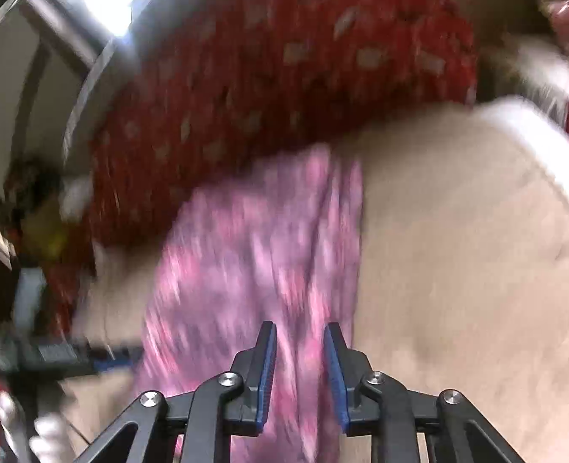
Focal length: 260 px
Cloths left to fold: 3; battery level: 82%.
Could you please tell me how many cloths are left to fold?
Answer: 3 cloths
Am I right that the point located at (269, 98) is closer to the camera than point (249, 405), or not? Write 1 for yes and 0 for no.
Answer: 0
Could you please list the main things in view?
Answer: Pinkish-purple cloth, dark red patterned fabric item, beige surface, black gripper
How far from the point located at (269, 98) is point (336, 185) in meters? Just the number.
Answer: 0.213
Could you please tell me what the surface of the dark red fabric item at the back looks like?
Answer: Mottled, with small lighter marks
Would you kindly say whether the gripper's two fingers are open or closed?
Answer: Open
